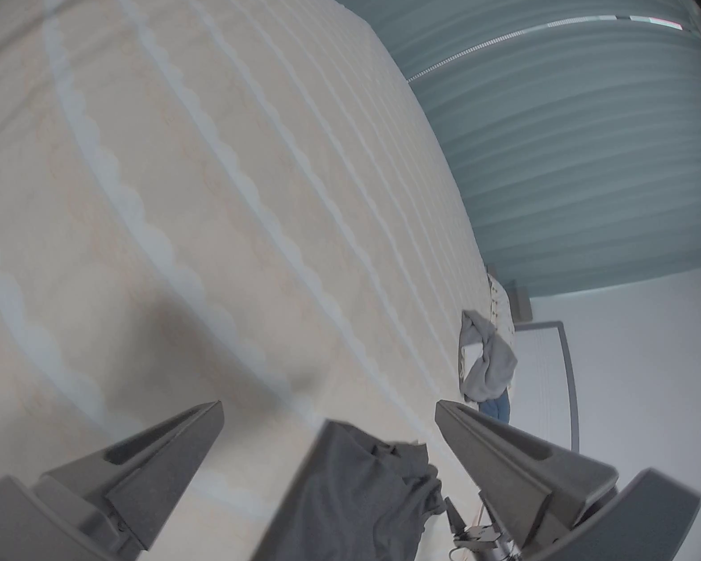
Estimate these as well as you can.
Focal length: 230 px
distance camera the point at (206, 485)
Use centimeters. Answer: 8.6 cm.
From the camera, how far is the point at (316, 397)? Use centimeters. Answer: 16.6 cm.
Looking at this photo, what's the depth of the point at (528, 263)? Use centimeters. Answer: 145.5 cm.
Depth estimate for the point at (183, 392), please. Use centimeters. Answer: 9.4 cm.
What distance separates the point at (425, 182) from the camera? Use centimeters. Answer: 54.3 cm.
